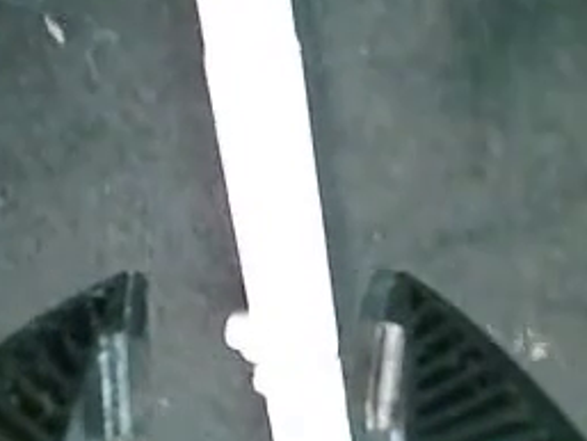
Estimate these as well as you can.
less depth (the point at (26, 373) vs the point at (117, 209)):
the point at (26, 373)
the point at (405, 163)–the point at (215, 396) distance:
7 cm
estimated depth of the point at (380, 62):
15 cm
